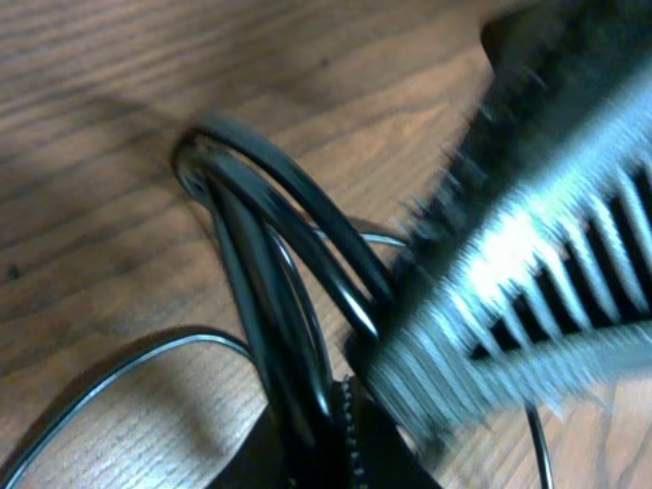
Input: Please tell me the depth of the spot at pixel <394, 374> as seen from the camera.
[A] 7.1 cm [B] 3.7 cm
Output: A
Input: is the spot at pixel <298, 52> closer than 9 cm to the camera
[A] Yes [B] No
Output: B
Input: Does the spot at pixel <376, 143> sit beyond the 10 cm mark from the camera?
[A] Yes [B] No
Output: A
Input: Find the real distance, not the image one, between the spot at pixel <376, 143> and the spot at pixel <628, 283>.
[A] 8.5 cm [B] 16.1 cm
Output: B
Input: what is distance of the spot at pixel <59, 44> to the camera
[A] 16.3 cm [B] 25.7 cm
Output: A
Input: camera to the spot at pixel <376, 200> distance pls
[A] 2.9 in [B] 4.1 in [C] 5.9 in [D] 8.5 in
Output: D
